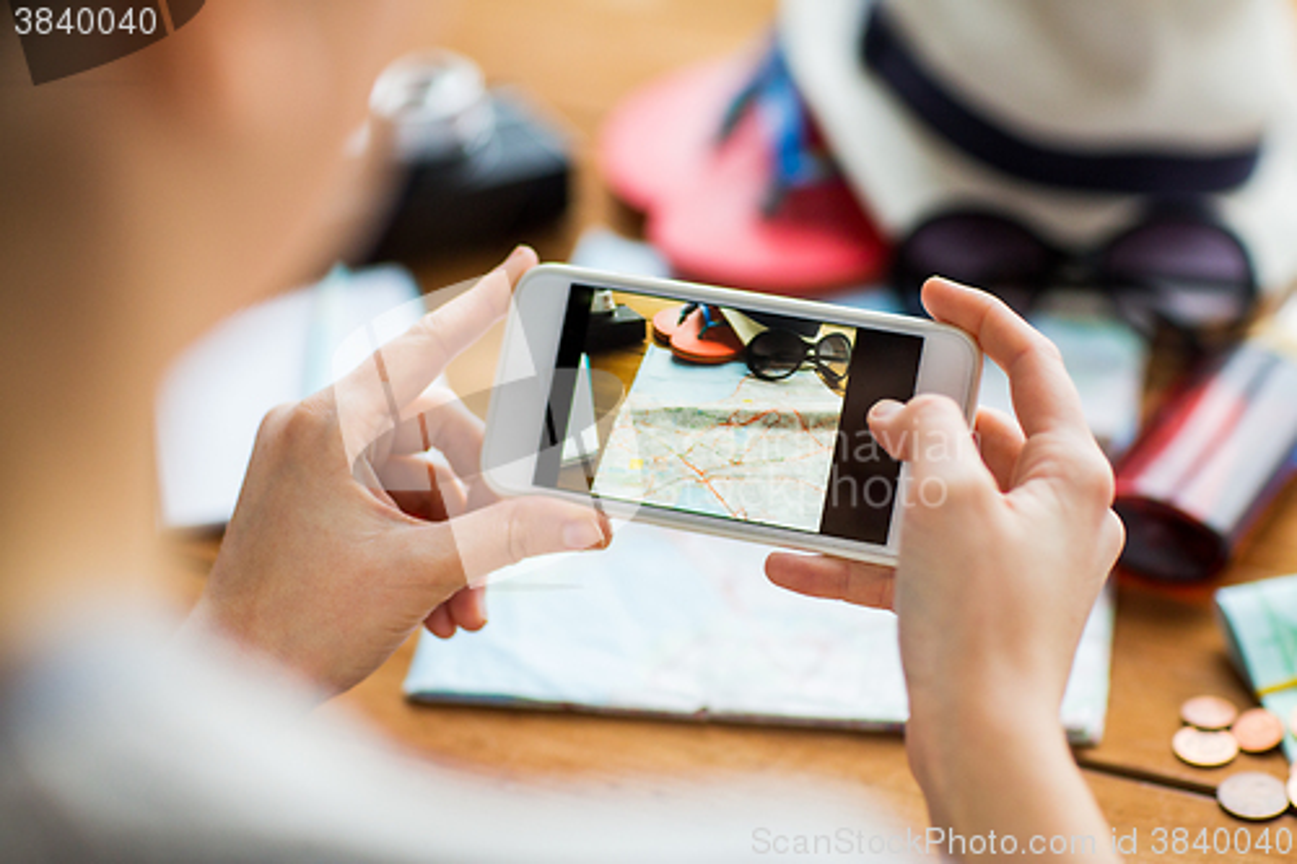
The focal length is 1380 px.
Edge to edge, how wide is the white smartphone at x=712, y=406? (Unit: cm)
6.4 centimeters
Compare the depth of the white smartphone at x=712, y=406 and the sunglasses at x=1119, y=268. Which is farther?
the sunglasses
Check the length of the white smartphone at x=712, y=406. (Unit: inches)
5.0 inches
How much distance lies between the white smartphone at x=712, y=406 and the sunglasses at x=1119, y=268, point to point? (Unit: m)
0.204 meters
